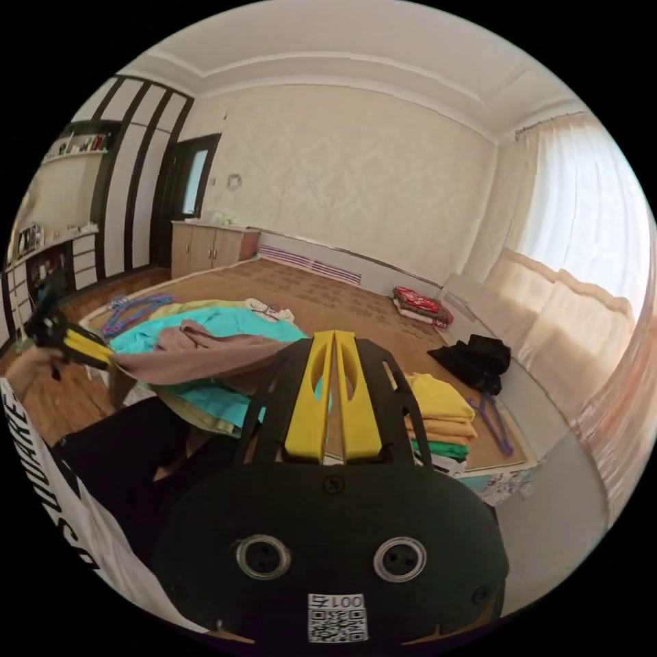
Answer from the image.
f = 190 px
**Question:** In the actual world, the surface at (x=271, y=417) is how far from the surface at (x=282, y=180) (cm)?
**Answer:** 247.7 cm.

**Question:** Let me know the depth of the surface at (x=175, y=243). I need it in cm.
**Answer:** 178.1 cm.

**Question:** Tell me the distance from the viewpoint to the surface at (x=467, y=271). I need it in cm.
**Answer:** 180.6 cm.

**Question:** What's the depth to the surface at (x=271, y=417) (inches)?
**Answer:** 2.7 in.

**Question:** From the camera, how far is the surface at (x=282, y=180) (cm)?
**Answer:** 172.7 cm.

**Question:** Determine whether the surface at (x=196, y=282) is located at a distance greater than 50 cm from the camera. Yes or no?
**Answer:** Yes.

